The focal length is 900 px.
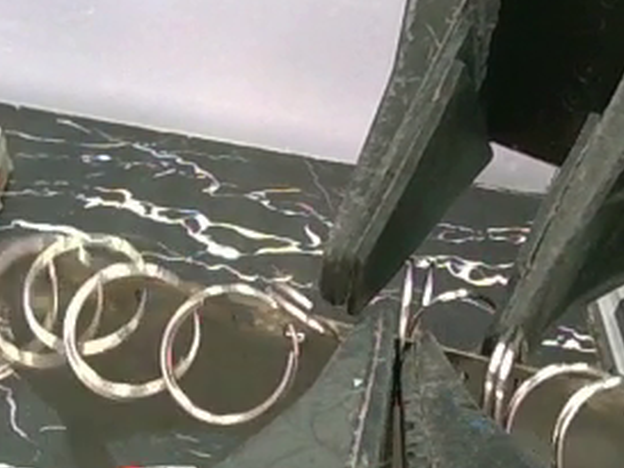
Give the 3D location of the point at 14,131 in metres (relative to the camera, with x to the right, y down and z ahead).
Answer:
(-0.209, -0.073, 0.663)

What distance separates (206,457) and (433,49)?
324mm

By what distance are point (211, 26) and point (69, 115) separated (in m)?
0.12

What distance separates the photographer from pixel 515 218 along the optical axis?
2.212 ft

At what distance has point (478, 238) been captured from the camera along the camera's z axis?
64.4cm

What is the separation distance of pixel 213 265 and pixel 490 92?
1.273ft

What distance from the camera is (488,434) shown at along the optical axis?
95 mm

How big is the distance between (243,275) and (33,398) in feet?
0.50

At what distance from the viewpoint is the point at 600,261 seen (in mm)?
172

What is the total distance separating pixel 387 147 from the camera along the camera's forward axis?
0.515 ft

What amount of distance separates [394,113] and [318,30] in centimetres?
54.6

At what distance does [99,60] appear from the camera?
0.72m

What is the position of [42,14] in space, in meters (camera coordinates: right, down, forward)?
(-0.201, -0.166, 0.700)

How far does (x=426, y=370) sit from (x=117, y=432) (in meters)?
0.35

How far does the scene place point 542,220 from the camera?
152 mm

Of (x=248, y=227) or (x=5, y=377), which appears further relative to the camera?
(x=248, y=227)

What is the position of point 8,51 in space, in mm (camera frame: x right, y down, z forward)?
(-232, -141, 720)

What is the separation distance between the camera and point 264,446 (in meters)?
0.10

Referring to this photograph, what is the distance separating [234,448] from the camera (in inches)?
17.68
